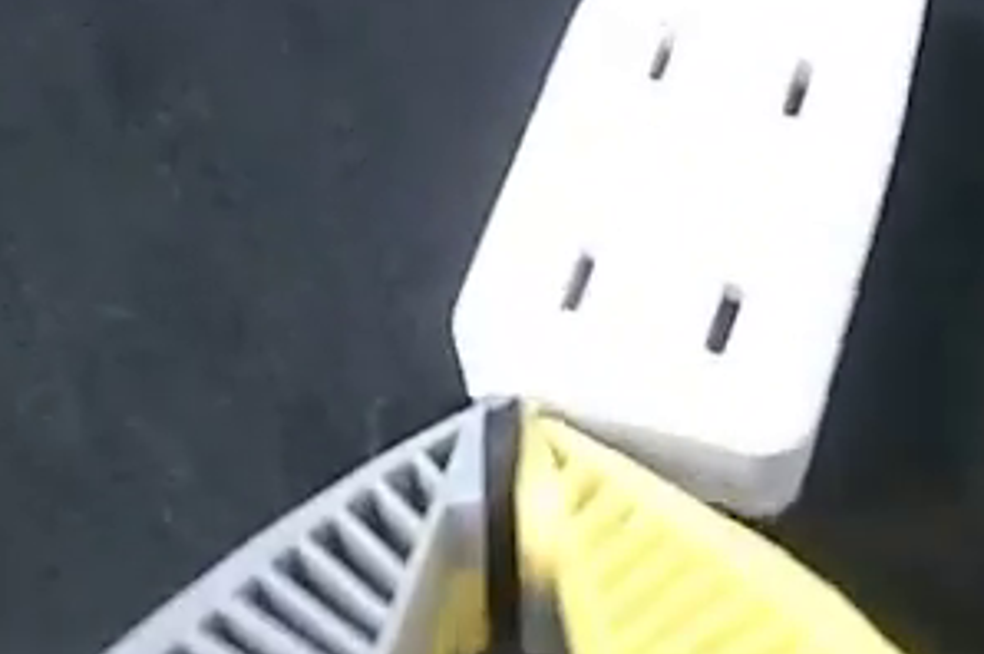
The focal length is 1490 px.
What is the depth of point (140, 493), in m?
0.140
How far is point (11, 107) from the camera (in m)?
0.160
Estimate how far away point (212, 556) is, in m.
0.137
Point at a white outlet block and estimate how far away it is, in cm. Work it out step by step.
Pixel: (701, 189)
Edges: (532, 111), (873, 235)
Span in pixels = √((873 − 532)² + (235 − 111)²) = 363 px
Real span ≈ 3.3 cm
Distance from the camera = focal length × real span / span in pixels = 1490 × 3.3 / 363 = 13.5 cm
